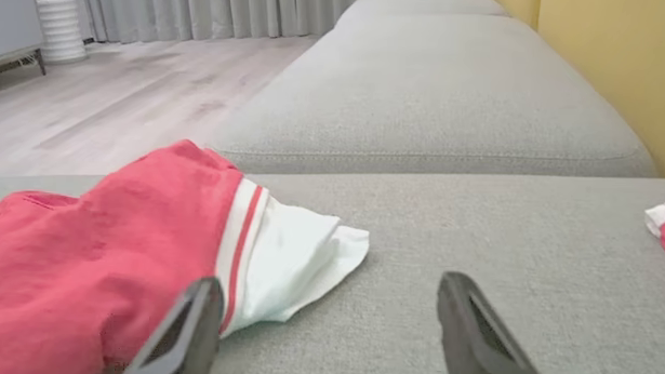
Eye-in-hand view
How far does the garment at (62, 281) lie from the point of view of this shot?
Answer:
217 millimeters
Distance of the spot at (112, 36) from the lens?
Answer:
3953 millimeters
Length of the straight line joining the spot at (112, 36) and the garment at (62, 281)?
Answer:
4170 millimeters
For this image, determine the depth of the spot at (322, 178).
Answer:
458 millimeters
